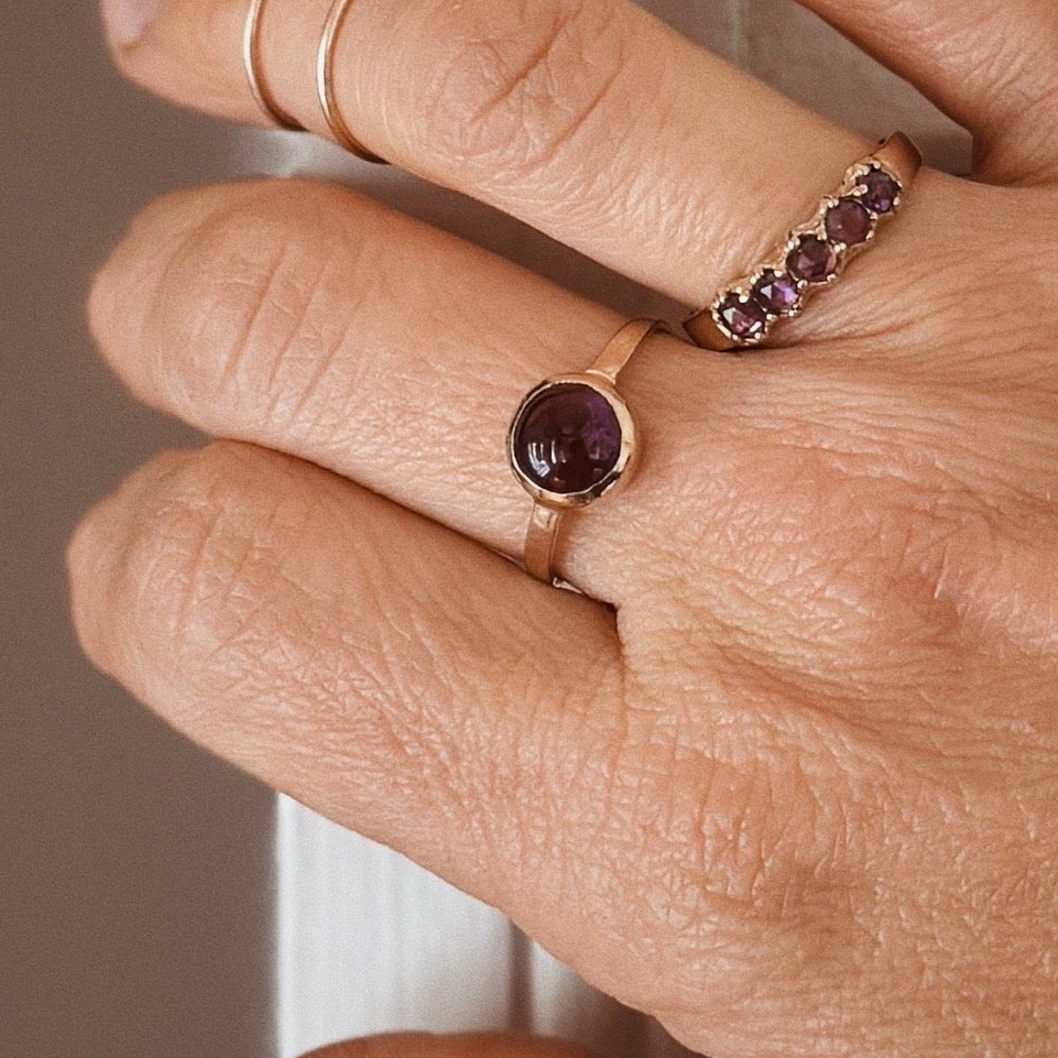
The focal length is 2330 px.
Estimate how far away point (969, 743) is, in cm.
16.3
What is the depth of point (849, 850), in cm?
16.0
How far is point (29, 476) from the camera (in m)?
0.220
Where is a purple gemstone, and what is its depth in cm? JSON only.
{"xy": [567, 439], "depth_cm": 16.2}
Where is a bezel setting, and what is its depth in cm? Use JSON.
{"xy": [621, 451], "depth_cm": 16.1}
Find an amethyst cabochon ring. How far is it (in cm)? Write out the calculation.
Pixel: (574, 445)
Edge pixels: (524, 568), (637, 318)
Apparent size = √((637 − 524)² + (568 − 318)²) = 274 px
Real size ≈ 1.9 cm
Distance from the camera = focal length × real size ÷ apparent size = 2330 × 1.9 ÷ 274 = 16.2 cm
